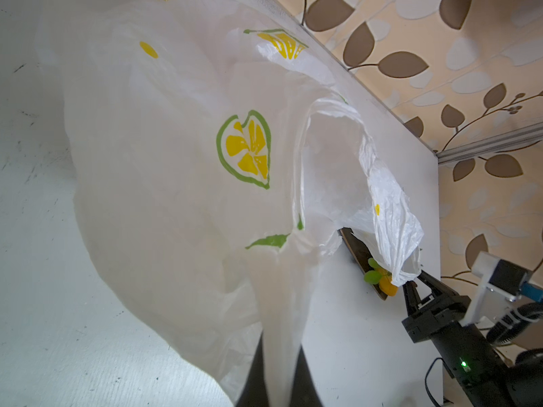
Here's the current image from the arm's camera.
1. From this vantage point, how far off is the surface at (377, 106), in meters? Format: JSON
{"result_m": 0.617}
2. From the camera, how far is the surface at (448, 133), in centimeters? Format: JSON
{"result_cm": 71.3}
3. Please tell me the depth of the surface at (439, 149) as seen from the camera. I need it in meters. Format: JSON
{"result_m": 0.793}
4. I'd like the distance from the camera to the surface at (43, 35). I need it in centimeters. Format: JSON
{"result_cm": 25.6}
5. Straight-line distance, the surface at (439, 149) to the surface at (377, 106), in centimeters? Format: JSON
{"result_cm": 36.6}
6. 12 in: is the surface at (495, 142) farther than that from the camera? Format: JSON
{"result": true}
